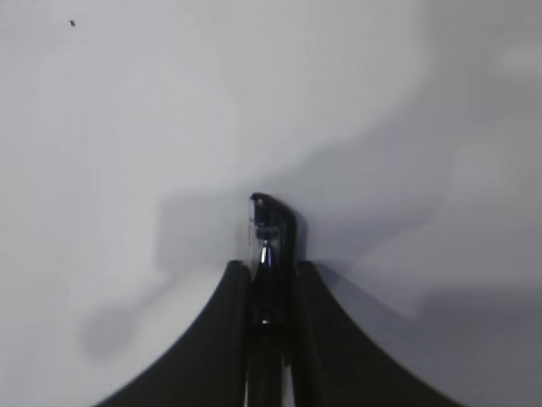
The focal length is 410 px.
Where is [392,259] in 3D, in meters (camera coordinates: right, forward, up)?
(0.032, 0.112, -0.019)

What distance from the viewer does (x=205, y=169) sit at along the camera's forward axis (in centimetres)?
11.5

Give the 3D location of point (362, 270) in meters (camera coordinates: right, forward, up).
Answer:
(0.025, 0.114, -0.023)

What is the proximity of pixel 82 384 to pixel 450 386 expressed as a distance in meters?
0.110

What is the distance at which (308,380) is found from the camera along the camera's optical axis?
7.8 centimetres

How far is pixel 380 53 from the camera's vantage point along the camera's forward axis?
0.343 feet

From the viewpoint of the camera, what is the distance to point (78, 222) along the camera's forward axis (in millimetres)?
122

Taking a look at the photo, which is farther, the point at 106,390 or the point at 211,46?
the point at 106,390

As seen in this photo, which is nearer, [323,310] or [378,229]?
[323,310]

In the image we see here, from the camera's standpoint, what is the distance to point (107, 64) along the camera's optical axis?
0.114 m

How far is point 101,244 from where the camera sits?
4.82 inches

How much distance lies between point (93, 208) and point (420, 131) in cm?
9.3

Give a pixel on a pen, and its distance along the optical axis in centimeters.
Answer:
[269, 255], 10.8 centimeters

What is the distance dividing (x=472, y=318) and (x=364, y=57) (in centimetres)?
7.5

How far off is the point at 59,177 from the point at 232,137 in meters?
0.052

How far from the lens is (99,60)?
0.114m

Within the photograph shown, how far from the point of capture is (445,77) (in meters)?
0.103

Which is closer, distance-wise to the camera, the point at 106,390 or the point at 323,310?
the point at 323,310
